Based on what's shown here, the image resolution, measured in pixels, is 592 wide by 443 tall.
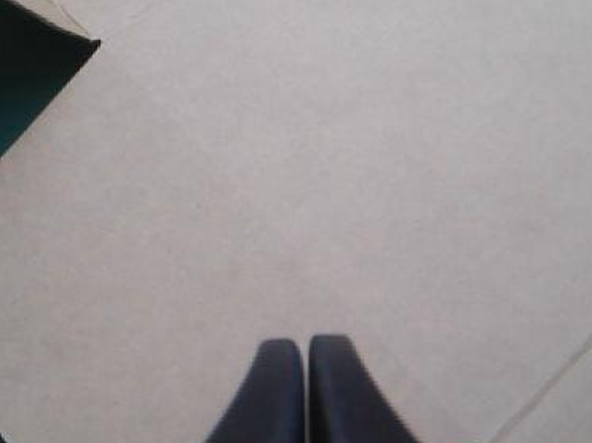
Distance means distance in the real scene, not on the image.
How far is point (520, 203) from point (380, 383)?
81 mm

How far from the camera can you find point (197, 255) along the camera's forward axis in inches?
10.18

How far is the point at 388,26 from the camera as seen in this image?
30.0 cm

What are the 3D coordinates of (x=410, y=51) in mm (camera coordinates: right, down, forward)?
(43, -64, 296)

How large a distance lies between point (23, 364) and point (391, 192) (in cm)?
13.0

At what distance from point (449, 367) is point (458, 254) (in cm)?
3.8

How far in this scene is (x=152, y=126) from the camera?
277 mm

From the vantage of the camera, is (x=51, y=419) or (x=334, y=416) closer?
(x=334, y=416)

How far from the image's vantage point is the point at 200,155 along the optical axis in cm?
27.3

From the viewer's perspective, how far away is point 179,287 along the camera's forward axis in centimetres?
25.4

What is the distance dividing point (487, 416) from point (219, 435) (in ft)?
0.56

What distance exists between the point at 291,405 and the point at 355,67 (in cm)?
21.3

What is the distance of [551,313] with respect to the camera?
25.7 centimetres

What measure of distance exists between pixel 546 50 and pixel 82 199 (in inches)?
7.09

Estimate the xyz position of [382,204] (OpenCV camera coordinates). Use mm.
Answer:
(29, -6, 269)

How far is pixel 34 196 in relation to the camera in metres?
0.26

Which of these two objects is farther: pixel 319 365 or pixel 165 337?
pixel 165 337

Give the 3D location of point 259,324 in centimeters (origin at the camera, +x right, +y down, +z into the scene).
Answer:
(-1.2, 3.2, 25.1)

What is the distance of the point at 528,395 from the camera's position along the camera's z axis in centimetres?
24.6

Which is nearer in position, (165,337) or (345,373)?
(345,373)

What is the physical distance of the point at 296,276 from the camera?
257mm
